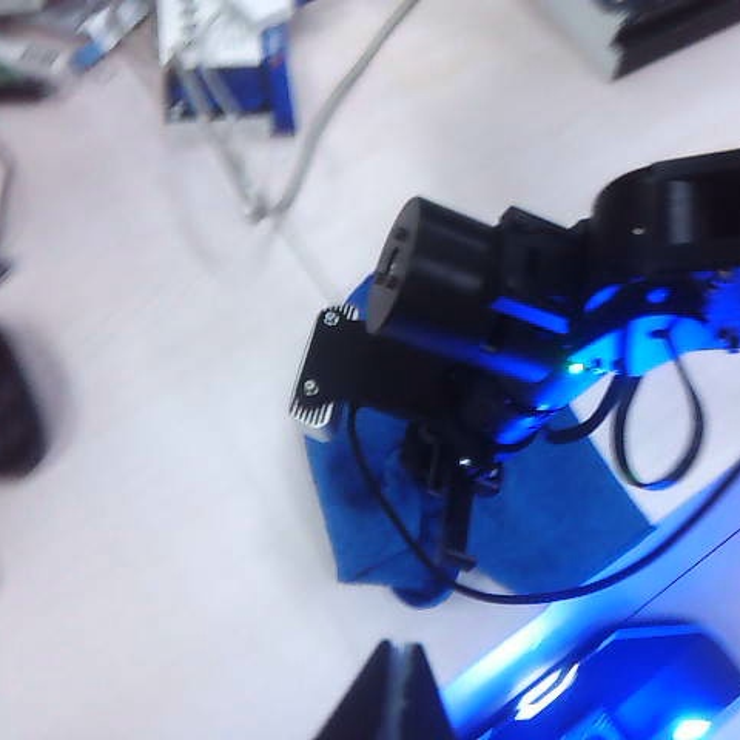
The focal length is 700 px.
- What is the distance that the fingertips are from the rag seen at (366, 532)?
- Around 328 mm, I'd say.
